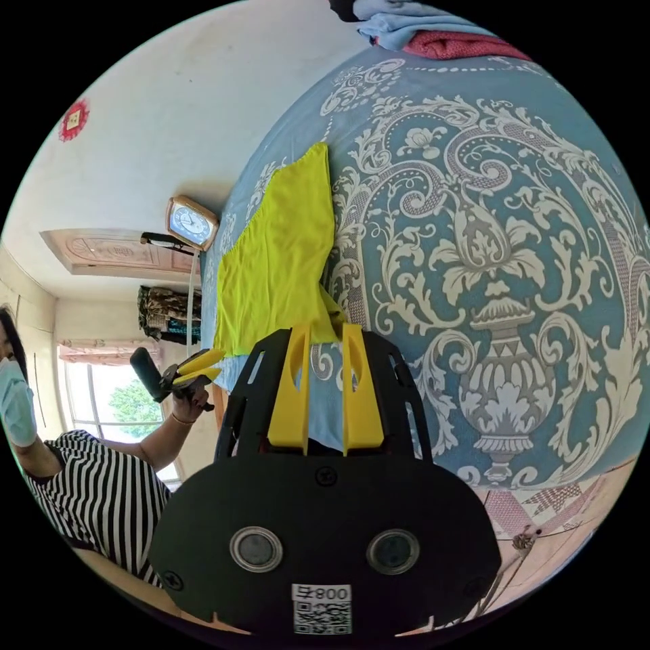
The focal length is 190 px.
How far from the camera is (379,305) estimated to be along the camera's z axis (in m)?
0.173

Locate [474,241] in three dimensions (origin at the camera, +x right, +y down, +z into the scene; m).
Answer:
(0.113, -0.067, 0.108)

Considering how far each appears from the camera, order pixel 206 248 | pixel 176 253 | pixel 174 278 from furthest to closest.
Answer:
pixel 174 278 → pixel 176 253 → pixel 206 248

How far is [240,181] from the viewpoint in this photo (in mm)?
668

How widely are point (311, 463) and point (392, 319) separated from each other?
0.140m

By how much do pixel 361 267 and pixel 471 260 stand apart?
0.108m

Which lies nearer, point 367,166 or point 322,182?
point 367,166

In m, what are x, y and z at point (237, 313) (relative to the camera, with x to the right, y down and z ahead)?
(-0.233, -0.042, 0.468)

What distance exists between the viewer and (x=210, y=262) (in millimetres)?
985

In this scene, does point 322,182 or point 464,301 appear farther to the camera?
point 322,182

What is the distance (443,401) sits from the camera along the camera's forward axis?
0.401 feet

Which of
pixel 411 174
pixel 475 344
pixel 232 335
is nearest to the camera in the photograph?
pixel 475 344

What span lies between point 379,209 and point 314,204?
110 mm

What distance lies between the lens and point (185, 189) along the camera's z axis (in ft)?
2.247

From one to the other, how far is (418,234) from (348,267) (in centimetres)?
8.5

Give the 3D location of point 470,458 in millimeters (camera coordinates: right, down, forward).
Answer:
(109, 98, 97)

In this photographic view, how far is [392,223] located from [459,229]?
0.222 feet

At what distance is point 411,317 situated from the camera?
0.149 metres

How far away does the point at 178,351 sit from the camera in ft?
8.120

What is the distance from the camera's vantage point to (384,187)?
16.7 centimetres

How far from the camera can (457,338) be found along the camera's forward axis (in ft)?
0.393

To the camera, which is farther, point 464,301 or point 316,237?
point 316,237

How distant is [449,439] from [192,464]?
411.1 cm
